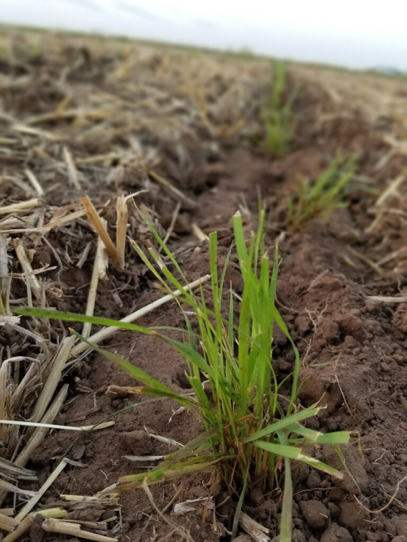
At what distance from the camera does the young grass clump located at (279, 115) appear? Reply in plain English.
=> About 57.4 inches from the camera.
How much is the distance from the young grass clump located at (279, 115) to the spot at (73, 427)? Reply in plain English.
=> About 37.7 inches, straight-line.
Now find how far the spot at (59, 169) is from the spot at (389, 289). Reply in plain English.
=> About 20.1 inches apart.
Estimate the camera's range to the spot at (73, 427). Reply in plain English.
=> About 27.5 inches from the camera.
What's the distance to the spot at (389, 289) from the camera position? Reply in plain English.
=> Maybe 34.0 inches.
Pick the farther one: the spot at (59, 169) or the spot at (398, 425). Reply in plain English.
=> The spot at (59, 169), I'd say.
